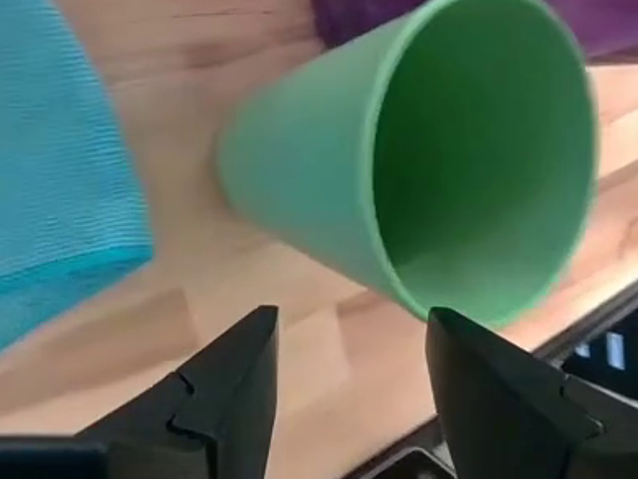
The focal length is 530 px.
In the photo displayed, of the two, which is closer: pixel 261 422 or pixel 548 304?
pixel 261 422

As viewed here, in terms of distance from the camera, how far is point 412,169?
0.20 metres

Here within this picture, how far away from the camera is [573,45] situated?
13.9 cm

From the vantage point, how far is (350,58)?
12.9 cm

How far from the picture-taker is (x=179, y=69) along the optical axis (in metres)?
0.21

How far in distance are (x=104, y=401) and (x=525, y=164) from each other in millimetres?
179

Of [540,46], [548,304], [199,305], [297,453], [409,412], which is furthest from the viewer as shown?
[548,304]

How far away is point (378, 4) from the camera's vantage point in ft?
0.71

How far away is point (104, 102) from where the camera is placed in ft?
0.61

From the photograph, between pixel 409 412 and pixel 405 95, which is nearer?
pixel 405 95

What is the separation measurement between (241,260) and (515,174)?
120 millimetres

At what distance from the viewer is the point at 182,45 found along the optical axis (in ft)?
0.68

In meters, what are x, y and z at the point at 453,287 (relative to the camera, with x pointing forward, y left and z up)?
(0.164, -0.041, -0.015)

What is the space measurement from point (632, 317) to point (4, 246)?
2.075ft

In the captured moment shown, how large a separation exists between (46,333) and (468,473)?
166 mm

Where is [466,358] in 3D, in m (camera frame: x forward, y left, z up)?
(0.084, -0.023, -0.019)

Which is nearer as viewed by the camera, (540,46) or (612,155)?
(540,46)

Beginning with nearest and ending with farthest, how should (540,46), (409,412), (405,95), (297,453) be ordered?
(540,46) < (405,95) < (297,453) < (409,412)

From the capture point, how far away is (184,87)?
0.685 feet

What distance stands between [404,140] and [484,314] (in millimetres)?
79

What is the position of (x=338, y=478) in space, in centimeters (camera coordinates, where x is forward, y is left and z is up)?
(28.6, -1.1, -12.9)

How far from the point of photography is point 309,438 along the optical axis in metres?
0.27
